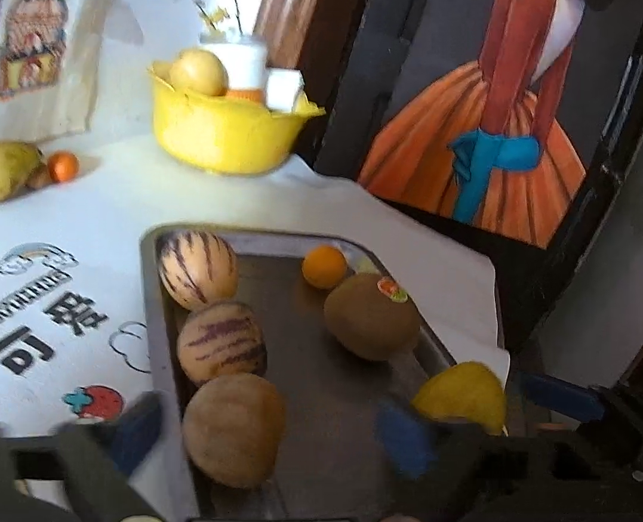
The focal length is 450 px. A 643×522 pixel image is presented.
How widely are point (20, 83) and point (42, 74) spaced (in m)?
0.028

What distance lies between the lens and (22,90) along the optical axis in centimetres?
31.5

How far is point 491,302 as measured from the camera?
45.8 centimetres

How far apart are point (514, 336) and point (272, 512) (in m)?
1.288

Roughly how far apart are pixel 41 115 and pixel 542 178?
1.023m

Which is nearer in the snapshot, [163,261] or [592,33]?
[163,261]

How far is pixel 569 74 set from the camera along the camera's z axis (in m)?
0.839

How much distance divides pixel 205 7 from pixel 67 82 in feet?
0.696

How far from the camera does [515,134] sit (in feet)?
2.941

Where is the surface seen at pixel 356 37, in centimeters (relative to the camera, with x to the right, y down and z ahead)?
(7.1, -40.3, 72.9)

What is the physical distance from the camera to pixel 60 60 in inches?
13.51

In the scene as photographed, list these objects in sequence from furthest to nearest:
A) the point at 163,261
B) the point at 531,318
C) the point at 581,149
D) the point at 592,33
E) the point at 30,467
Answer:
the point at 531,318 > the point at 581,149 > the point at 592,33 > the point at 163,261 > the point at 30,467

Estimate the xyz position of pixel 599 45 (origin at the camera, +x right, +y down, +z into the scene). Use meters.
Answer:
(0.673, -0.517, 0.807)

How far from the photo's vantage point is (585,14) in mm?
762

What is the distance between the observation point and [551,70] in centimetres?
82.7

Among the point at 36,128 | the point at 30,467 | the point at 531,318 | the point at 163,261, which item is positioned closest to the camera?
the point at 30,467

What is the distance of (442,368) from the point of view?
0.972 feet

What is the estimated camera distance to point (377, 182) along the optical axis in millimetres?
899

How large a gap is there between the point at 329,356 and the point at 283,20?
1.521 ft

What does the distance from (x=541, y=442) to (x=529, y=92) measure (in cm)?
96.0

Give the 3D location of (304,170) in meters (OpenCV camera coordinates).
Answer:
(-0.022, -0.124, 0.597)

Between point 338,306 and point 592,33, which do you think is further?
point 592,33

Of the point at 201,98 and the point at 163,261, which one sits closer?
the point at 163,261
